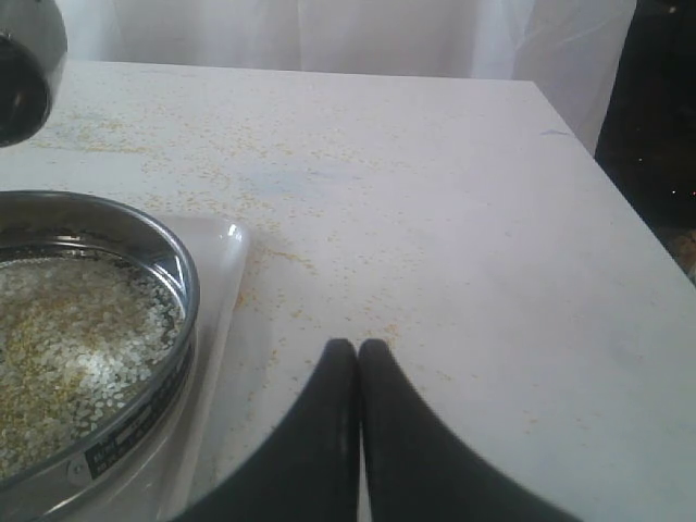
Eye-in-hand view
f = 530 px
The depth of the tray at x=223, y=295 is 35 cm.
Measured along the approach axis, the fingertips are short of the sieve at x=179, y=273 by 19 cm.
In the photo, the tray at x=223, y=295 is found to the left of the gripper.
